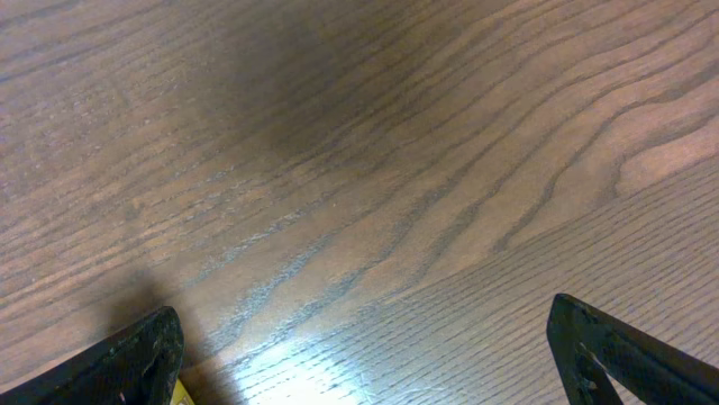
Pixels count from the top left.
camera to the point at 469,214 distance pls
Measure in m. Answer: 0.202 meters
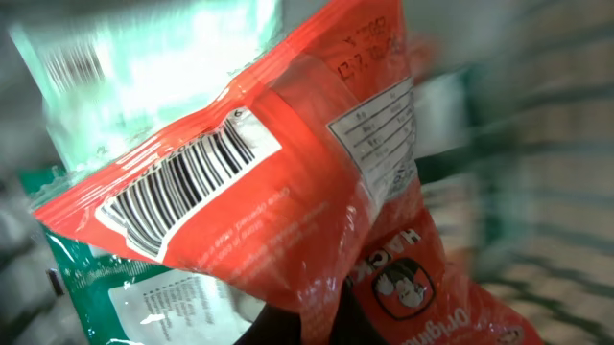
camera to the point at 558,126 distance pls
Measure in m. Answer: 0.216 meters
